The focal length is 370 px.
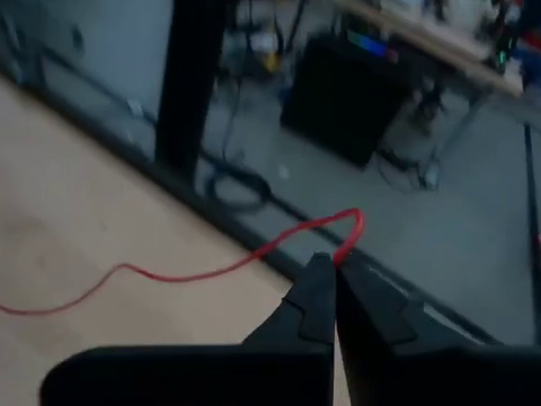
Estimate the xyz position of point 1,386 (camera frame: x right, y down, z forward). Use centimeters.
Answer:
(-20.3, 13.9, 29.2)

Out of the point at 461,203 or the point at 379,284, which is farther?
the point at 461,203

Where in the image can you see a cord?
[349,240]

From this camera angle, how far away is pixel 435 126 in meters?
2.949

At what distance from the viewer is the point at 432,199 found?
2.173 metres

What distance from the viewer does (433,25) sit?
2181mm

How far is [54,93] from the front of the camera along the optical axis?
54.2 cm

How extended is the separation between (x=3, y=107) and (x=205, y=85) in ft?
1.889

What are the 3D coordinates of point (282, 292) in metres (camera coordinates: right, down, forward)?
(0.015, 0.104, 0.425)

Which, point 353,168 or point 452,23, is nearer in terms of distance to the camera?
point 353,168

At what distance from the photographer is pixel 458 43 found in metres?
2.014

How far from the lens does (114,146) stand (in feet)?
1.656

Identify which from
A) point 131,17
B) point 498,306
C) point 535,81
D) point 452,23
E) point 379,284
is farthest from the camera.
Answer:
point 535,81

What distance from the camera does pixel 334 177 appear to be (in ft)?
6.643

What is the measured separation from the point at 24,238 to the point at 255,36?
95.38 inches

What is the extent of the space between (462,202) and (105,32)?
2.618 m

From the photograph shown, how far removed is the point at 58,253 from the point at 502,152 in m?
3.516

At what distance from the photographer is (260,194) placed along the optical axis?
1739mm
